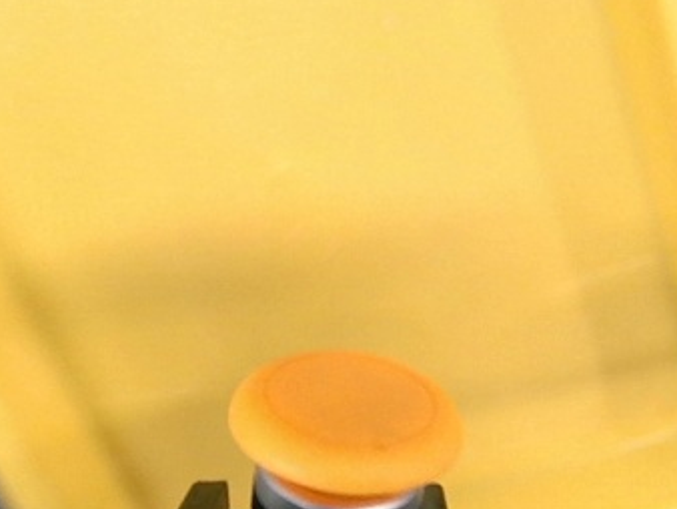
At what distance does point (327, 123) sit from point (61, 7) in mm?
90

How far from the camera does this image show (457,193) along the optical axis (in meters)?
0.25

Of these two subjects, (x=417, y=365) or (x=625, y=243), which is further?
(x=417, y=365)

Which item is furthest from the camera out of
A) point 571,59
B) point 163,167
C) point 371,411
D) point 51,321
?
point 51,321

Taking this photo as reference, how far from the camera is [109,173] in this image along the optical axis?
10.20 inches

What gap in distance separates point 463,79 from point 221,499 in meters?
0.15

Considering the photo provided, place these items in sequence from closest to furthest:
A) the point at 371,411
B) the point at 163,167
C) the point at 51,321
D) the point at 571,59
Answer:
the point at 371,411 → the point at 571,59 → the point at 163,167 → the point at 51,321

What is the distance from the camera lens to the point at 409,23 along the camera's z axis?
23.6 centimetres

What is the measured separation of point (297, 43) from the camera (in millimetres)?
240

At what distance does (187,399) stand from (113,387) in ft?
0.09

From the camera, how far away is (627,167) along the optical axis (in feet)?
0.81

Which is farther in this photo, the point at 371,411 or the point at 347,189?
the point at 347,189

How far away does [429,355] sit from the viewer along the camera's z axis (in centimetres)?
27.4

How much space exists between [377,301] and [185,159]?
3.17 inches

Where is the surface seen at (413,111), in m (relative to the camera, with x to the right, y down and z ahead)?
(0.024, -0.045, 0.245)

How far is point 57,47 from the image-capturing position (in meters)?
0.24

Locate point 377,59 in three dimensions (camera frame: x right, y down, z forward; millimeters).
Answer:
(12, -60, 240)

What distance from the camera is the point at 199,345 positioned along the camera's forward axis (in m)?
0.28

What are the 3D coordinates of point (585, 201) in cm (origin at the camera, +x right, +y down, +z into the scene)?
(8.0, -1.7, 25.1)

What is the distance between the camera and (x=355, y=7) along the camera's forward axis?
235 mm

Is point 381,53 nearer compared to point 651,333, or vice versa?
point 381,53

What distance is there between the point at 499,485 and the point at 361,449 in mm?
184

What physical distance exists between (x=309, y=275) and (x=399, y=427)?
13.9 centimetres
